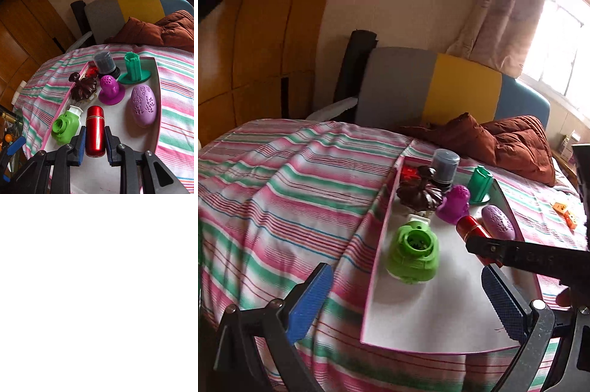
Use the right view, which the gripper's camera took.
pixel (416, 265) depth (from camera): 15.8 cm
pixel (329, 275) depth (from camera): 10.3 cm
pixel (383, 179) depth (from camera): 32.1 cm
